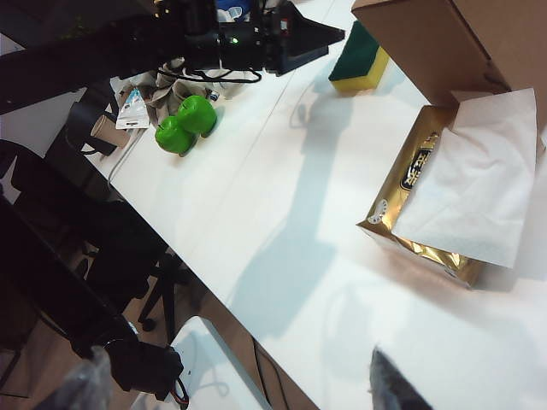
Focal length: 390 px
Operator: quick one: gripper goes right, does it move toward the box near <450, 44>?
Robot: Yes
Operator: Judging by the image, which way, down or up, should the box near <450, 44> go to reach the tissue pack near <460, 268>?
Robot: down
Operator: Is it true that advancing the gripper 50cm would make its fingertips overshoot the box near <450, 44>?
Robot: Yes
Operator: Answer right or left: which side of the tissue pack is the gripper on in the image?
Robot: left
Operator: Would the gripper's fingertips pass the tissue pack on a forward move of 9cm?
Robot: No
